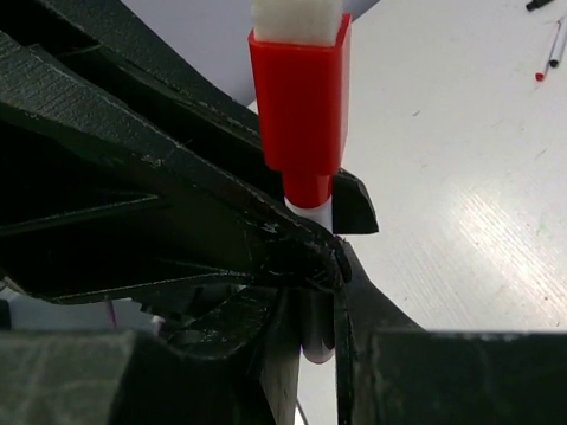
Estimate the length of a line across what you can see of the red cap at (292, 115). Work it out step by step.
True span ≈ 1.4 cm
Edge pixels: (259, 120), (347, 108)
Apparent span = √((347 − 259)² + (120 − 108)²) = 89 px
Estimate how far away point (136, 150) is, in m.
0.08
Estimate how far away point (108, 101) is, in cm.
8.5
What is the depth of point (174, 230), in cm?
9.7
